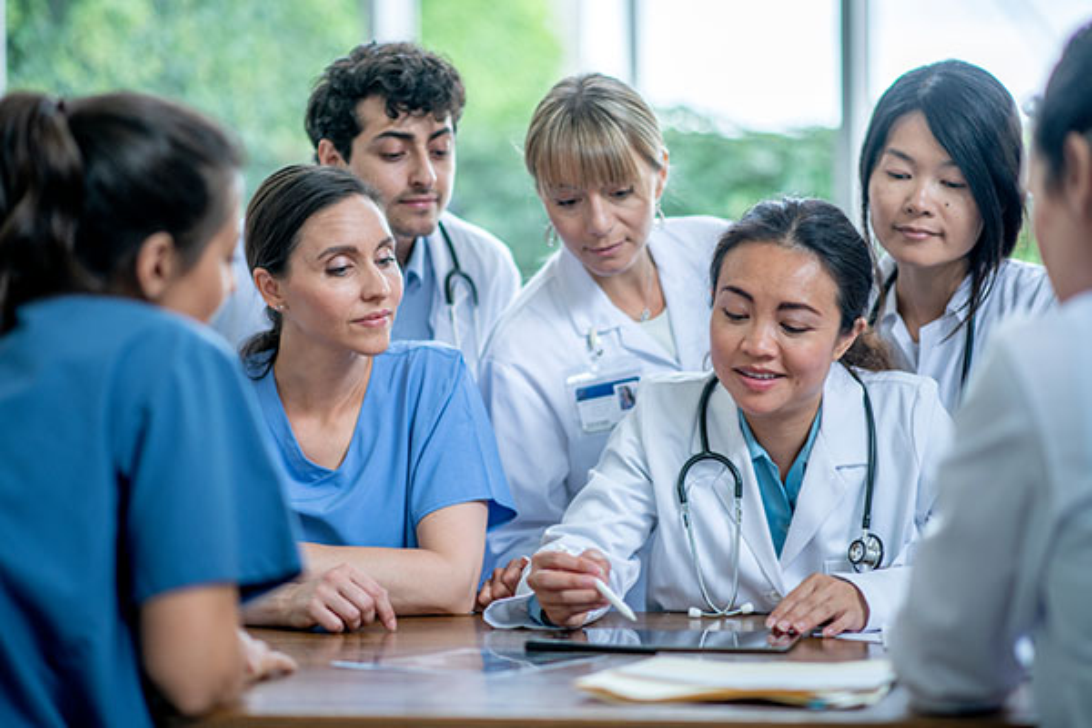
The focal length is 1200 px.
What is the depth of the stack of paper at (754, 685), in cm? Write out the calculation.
Edges: (580, 677), (893, 683)
True size: about 33.6 cm
Apparent size = sqrt((893 - 580)^2 + (683 - 677)^2) = 313 px
Distance = focal length * true size / apparent size = 1200 * 33.6 / 313 = 128.8 cm
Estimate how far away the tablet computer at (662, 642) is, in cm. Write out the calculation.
Edges: (525, 640), (800, 640)
True size: about 36.5 cm
Apparent size = 800 - 525 = 275 px
Distance = focal length * true size / apparent size = 1200 * 36.5 / 275 = 159.3 cm
